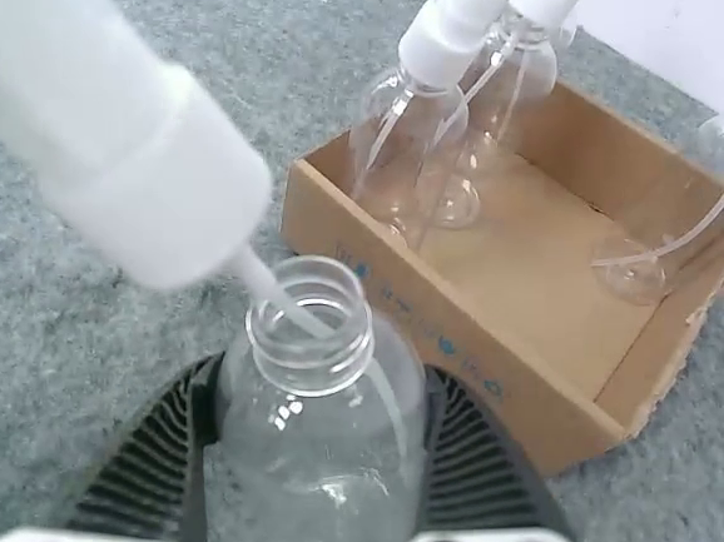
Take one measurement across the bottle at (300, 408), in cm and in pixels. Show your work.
True size: about 4.0 cm
Edge pixels: (217, 408), (424, 408)
Size in pixels = 424 - 217 = 207 px
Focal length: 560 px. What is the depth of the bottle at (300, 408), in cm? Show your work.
Depth = focal length * true size / size in pixels = 560 * 4.0 / 207 = 10.8 cm
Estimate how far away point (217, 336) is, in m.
0.237
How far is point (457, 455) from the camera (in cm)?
9.5
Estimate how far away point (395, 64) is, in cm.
36.5
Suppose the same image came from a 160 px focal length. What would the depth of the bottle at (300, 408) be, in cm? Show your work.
Depth = focal length * true size / size in pixels = 160 * 4.0 / 207 = 3.1 cm
